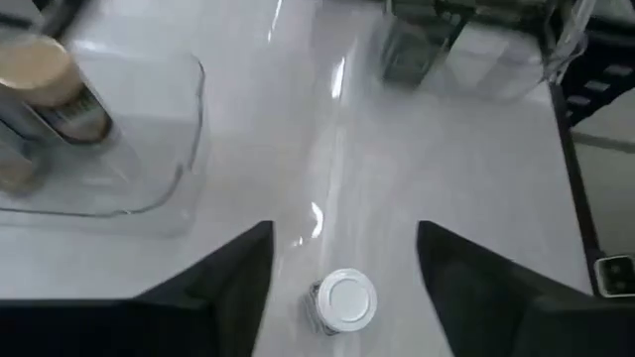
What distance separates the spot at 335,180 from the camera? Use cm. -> 39.9 centimeters
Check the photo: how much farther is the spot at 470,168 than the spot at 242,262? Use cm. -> 36.2 centimeters
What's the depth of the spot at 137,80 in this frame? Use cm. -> 42.0 centimeters
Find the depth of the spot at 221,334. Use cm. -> 6.0 centimeters
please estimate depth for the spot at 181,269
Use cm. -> 33.3 centimeters
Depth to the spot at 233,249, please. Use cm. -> 8.1 centimeters
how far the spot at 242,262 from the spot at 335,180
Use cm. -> 32.9 centimeters
